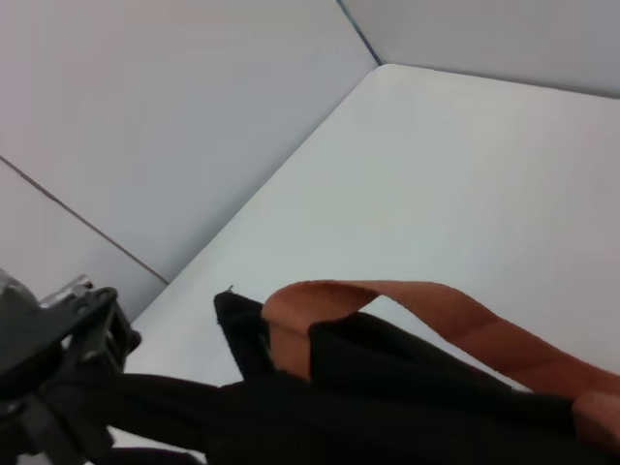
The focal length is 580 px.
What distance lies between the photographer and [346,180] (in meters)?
0.66

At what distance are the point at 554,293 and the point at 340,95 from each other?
471 millimetres

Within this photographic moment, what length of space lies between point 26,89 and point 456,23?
1.490 ft

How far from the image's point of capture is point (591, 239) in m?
0.43

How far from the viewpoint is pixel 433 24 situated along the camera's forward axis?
0.64 metres

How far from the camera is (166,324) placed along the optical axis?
0.69 m

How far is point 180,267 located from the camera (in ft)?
2.58

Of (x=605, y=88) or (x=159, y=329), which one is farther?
(x=159, y=329)

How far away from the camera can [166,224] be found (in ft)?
2.48

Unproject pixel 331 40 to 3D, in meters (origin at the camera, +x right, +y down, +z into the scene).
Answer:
(0.020, -0.254, 0.772)

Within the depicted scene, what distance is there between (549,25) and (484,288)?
23.6 centimetres

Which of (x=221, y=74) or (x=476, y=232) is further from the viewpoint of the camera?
(x=221, y=74)

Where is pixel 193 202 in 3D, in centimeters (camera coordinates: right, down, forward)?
(-16.1, -4.0, 76.3)

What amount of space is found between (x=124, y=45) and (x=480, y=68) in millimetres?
391

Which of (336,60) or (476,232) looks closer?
(476,232)

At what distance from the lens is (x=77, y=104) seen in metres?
0.66

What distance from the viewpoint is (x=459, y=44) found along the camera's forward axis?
24.83 inches

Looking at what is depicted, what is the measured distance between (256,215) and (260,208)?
1.1 cm

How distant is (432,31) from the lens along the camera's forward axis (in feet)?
2.13

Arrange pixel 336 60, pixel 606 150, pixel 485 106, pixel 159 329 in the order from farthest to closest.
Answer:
pixel 336 60, pixel 159 329, pixel 485 106, pixel 606 150

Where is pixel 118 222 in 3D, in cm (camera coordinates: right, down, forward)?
(-24.4, -1.4, 72.5)

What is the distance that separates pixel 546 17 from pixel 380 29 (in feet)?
0.88

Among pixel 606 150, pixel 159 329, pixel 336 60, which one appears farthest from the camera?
pixel 336 60
